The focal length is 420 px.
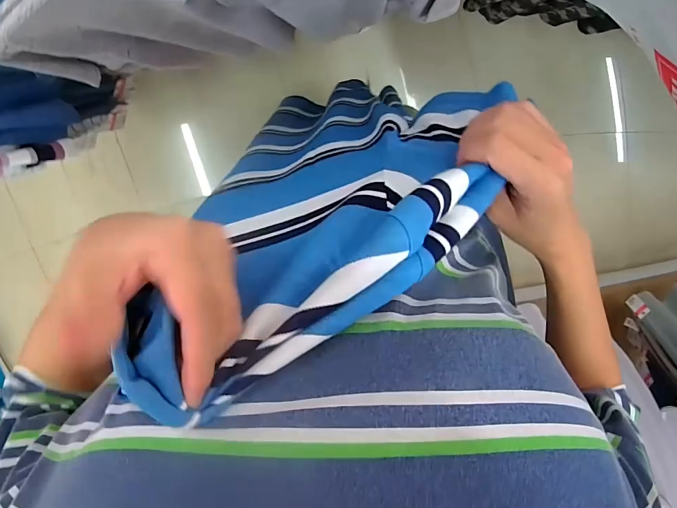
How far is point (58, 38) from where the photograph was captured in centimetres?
29.7

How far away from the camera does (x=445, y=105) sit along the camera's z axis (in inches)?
14.92

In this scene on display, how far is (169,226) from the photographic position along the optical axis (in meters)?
0.191

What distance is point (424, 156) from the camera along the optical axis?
1.055ft

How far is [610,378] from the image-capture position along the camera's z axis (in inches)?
12.88

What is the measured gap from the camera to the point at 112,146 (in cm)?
136.3

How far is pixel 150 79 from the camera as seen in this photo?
1.081 metres

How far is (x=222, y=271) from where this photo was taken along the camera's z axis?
0.205 meters
